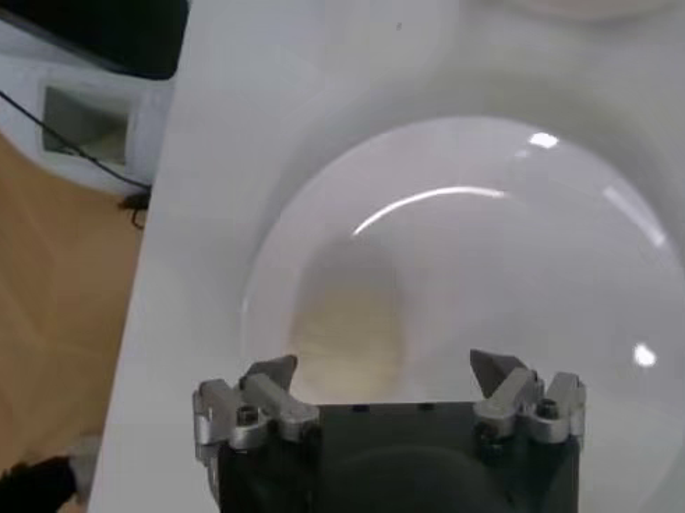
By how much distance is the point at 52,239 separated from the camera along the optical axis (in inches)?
45.90

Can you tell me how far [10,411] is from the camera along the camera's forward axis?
1.170 metres

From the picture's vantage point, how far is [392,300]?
331 mm

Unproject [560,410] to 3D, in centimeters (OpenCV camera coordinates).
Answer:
(7.3, 5.2, 14.9)

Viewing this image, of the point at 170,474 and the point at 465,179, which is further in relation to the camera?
the point at 170,474

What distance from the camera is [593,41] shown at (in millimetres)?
327

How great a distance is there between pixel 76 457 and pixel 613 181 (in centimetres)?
121.2

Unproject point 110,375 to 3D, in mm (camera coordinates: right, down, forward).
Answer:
(-563, 291, 1151)

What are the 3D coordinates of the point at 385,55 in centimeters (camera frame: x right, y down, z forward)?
(3.3, -14.9, 34.1)

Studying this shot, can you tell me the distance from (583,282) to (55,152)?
989mm

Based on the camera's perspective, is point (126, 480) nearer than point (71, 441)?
Yes

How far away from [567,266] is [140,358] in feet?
1.057

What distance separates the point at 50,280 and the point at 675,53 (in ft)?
4.240

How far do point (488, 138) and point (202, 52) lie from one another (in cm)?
22.2

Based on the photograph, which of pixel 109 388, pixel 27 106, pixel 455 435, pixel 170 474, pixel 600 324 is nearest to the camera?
pixel 455 435

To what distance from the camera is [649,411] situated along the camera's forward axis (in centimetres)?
30.5

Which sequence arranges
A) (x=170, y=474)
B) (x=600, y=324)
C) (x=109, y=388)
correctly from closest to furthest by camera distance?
(x=600, y=324), (x=170, y=474), (x=109, y=388)

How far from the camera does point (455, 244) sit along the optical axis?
327 millimetres

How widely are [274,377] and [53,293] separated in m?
1.182

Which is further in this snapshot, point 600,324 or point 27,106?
point 27,106

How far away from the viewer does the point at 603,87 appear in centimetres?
32.5

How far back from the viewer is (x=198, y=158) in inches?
13.90

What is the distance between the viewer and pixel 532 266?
1.056 ft
